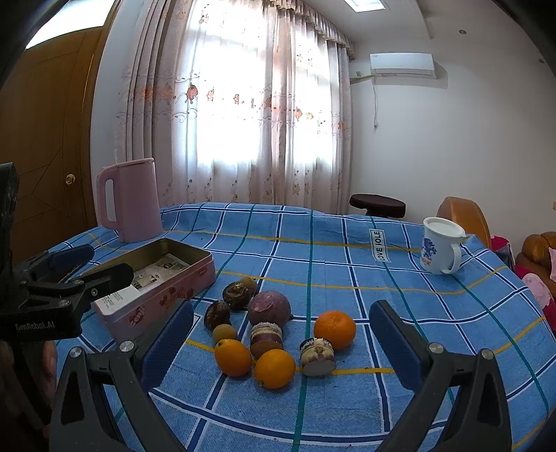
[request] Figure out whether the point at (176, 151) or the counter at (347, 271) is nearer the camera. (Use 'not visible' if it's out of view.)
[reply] counter at (347, 271)
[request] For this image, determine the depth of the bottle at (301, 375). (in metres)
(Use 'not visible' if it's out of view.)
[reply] not visible
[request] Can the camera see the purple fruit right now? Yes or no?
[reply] yes
